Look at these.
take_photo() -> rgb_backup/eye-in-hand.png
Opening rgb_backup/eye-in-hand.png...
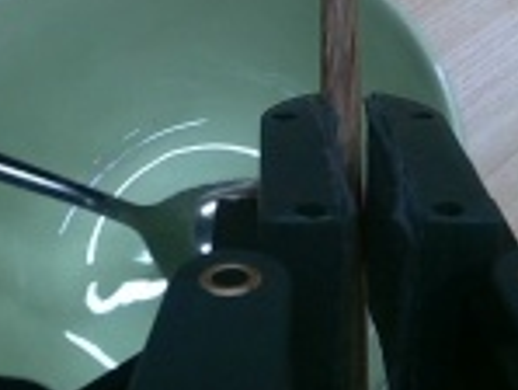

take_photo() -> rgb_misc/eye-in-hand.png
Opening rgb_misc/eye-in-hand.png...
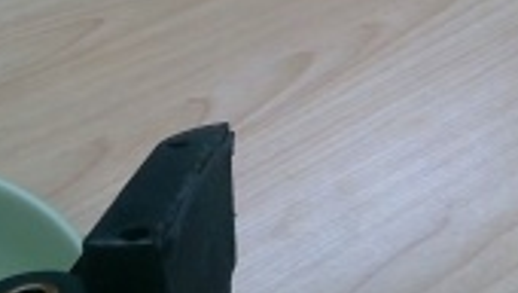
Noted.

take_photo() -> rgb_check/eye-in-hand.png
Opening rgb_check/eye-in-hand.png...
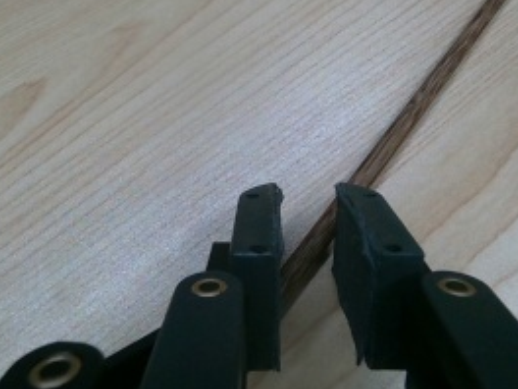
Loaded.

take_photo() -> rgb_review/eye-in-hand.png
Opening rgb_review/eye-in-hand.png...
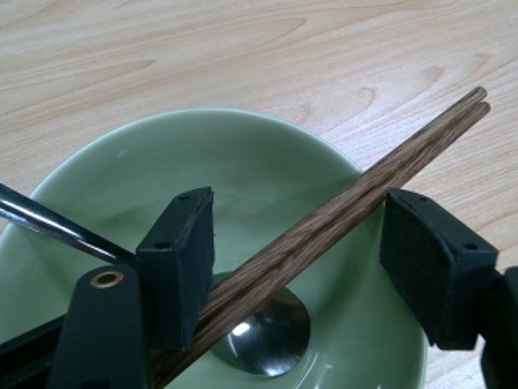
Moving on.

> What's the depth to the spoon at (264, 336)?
Approximately 12.8 cm
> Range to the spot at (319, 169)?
Approximately 11.8 cm
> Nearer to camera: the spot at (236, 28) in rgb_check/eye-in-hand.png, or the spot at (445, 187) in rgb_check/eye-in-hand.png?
The spot at (445, 187) in rgb_check/eye-in-hand.png
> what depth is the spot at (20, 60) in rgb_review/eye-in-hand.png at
Approximately 19.8 cm
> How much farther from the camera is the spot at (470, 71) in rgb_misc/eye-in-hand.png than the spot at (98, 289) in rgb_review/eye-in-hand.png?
21.5 cm
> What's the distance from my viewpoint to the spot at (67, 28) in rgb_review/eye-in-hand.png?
Approximately 20.8 cm
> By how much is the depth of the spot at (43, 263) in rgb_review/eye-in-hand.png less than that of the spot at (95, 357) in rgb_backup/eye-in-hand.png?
8.2 cm
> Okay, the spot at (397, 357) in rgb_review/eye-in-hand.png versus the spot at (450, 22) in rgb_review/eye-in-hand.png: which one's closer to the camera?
The spot at (397, 357) in rgb_review/eye-in-hand.png
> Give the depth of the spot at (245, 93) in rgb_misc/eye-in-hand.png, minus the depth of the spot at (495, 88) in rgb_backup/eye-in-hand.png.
5.7 cm
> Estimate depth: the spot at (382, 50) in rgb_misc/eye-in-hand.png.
Approximately 28.5 cm
